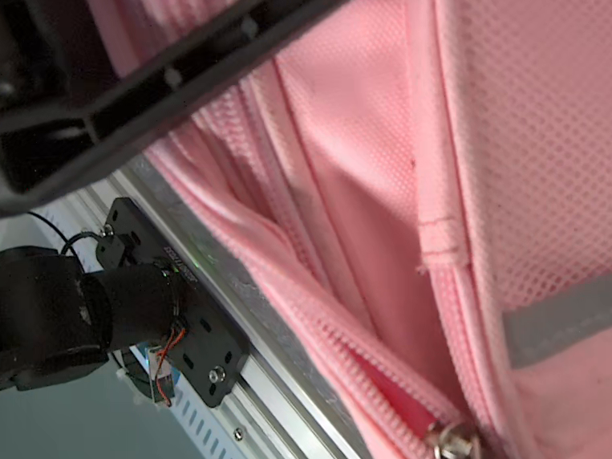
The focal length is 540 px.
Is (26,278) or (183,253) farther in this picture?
(183,253)

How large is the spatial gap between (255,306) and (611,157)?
406 mm

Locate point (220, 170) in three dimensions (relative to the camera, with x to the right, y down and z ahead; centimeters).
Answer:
(-1.5, -1.1, 11.5)

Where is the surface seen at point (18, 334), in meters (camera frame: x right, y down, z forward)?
(-0.183, 0.065, 0.451)

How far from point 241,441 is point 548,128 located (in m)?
0.46

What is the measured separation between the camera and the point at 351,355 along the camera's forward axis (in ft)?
0.36

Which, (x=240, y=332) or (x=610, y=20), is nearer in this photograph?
(x=610, y=20)

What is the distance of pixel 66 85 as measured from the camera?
0.11 m

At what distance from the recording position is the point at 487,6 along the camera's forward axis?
87mm

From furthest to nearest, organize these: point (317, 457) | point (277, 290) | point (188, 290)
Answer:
1. point (188, 290)
2. point (317, 457)
3. point (277, 290)

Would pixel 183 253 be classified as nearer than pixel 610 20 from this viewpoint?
No

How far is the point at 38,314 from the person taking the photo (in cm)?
45.7

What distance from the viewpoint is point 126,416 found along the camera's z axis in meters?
0.62

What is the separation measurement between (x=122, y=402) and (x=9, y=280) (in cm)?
20.8

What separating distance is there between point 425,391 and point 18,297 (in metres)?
0.41

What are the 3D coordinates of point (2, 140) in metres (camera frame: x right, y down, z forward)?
(-0.046, -0.014, 0.107)

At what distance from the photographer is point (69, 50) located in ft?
0.36

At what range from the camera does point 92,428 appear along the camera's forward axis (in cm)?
66.7

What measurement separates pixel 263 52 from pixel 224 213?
0.03 metres

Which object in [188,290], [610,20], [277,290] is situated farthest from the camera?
[188,290]

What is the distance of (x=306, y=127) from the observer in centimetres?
11.1

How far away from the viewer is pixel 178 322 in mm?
521
